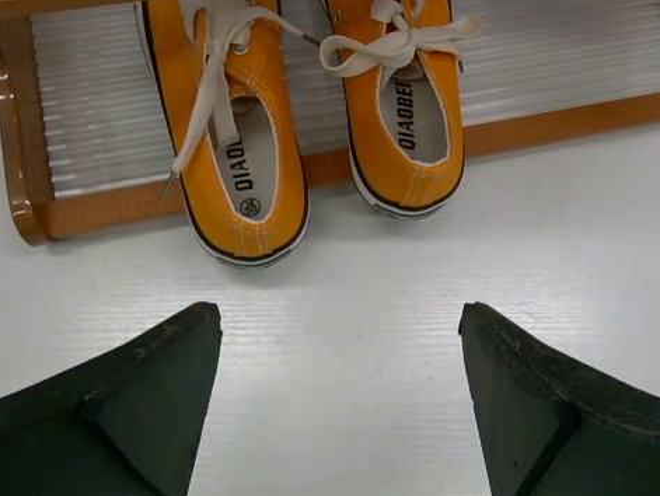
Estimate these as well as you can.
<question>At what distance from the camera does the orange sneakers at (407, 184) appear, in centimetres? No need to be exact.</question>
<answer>It's 28 centimetres away.</answer>
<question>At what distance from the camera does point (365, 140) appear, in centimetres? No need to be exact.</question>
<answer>It's 30 centimetres away.</answer>
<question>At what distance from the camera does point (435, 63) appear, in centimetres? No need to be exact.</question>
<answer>It's 30 centimetres away.</answer>
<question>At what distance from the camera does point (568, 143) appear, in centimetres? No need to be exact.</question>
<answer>It's 38 centimetres away.</answer>
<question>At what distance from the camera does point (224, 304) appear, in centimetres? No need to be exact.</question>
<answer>It's 33 centimetres away.</answer>
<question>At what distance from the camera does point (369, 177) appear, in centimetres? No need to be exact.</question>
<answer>It's 30 centimetres away.</answer>
